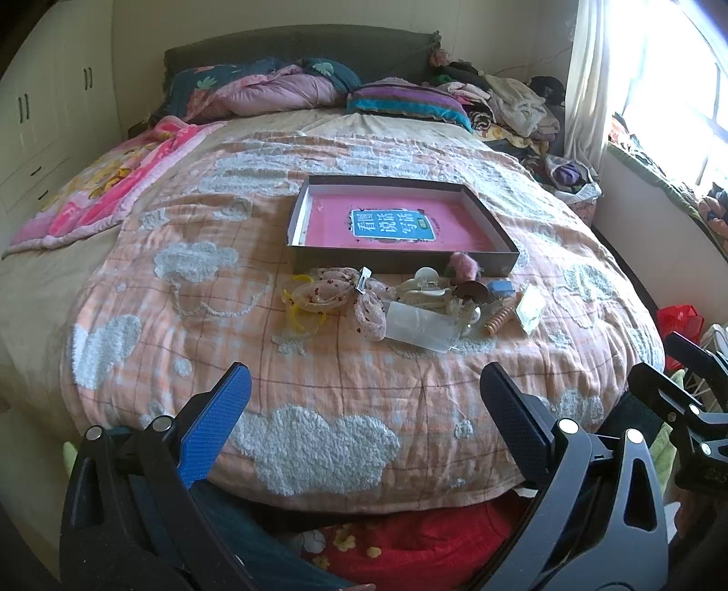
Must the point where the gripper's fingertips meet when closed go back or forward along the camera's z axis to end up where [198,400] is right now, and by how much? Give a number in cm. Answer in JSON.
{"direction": "back", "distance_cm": 5.4}

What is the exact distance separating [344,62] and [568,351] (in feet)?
7.136

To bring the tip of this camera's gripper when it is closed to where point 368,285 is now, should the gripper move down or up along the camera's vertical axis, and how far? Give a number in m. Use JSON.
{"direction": "up", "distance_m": 0.039}

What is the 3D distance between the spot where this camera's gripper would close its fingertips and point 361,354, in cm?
14.1

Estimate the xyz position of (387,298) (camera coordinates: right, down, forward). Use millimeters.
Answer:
(25, 8, 294)

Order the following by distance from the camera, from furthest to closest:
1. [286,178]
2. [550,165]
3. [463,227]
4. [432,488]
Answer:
[550,165]
[286,178]
[463,227]
[432,488]

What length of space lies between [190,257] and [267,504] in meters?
0.329

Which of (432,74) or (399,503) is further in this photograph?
(432,74)

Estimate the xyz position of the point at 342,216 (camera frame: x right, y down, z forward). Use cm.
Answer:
(-3.3, -11.7, 43.5)

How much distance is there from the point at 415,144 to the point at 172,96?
1.264 meters

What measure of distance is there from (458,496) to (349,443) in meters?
0.143

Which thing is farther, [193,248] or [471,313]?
[193,248]

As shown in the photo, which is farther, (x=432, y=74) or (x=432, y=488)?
(x=432, y=74)

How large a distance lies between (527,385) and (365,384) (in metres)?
0.178

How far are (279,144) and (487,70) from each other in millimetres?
2117

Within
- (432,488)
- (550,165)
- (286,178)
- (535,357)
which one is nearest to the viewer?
(432,488)

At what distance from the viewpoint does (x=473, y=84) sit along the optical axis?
1399 mm

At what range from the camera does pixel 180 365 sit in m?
0.239

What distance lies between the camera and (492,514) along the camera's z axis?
8.92 inches

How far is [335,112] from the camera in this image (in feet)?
3.690

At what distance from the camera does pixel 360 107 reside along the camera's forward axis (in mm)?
1106

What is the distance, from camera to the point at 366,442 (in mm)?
222

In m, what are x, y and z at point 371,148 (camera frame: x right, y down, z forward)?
(0.024, -0.392, 0.708)

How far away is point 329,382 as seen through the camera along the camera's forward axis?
9.78 inches

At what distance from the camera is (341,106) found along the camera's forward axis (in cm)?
122.7

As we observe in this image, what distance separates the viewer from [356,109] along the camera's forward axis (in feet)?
3.665

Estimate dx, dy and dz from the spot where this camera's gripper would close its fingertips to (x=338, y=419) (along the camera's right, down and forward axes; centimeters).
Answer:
(-2.2, 8.0, 9.8)
